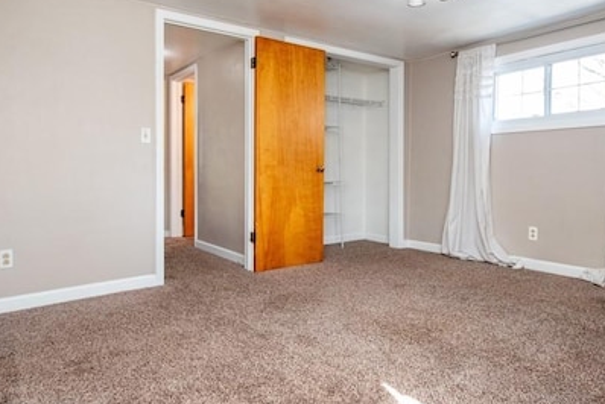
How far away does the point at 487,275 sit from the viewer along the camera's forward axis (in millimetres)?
3969

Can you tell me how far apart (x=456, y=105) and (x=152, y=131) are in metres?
3.11

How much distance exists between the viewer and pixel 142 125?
11.0ft

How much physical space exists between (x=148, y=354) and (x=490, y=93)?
12.6 feet

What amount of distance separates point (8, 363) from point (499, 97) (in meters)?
4.49

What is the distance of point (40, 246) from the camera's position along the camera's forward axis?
118 inches

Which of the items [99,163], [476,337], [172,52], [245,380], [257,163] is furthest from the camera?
[172,52]

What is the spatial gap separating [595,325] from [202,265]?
122 inches

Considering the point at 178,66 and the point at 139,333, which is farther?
the point at 178,66

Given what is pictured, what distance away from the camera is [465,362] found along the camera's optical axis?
2243mm

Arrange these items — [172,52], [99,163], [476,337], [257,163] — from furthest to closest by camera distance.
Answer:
[172,52]
[257,163]
[99,163]
[476,337]

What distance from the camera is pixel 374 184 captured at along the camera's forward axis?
5.71 meters

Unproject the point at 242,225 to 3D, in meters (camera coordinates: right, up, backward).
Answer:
(-0.59, -0.21, -4.31)

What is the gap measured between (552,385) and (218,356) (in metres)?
1.54

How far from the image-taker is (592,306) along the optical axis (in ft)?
10.3

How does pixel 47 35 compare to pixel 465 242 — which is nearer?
pixel 47 35

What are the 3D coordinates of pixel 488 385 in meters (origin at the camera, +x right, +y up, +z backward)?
(0.81, -0.79, -2.02)

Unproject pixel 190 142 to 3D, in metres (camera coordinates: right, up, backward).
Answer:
(-1.50, 0.82, -5.80)

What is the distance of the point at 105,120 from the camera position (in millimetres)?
3174

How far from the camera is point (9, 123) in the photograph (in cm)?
280

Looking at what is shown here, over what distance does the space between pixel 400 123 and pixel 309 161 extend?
156 cm

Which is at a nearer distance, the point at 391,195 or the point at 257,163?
the point at 257,163

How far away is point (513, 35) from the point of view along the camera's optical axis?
162 inches
